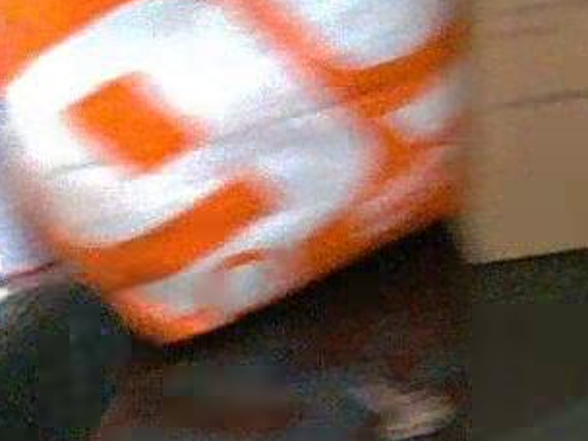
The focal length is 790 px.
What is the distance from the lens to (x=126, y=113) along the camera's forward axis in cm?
45.3

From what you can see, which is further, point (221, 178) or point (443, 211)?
point (443, 211)

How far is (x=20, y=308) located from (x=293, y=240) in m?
0.433

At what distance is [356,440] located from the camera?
1.409ft

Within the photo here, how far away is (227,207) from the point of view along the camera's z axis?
48.8 cm

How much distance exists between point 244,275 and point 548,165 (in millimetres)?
222

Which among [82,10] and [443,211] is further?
[443,211]

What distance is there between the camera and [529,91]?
50.6cm

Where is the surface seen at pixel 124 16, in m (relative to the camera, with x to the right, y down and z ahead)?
(-0.093, -0.112, 0.434)

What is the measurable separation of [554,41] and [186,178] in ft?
0.804

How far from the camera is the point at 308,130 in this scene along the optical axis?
0.490m

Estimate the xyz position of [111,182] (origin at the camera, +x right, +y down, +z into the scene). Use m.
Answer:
(-0.110, -0.022, 0.469)

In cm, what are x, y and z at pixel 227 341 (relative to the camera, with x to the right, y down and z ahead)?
(-4.5, 8.3, 52.1)

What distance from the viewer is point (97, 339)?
0.092 m

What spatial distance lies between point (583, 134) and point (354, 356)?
216mm

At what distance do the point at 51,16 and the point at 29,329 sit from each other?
0.390 metres

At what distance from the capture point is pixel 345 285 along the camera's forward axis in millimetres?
560

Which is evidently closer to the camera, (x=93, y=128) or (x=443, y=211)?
(x=93, y=128)

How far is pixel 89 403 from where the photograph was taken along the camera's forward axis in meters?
0.089

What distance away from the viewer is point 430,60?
20.39 inches

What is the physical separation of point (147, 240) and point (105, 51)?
118 millimetres
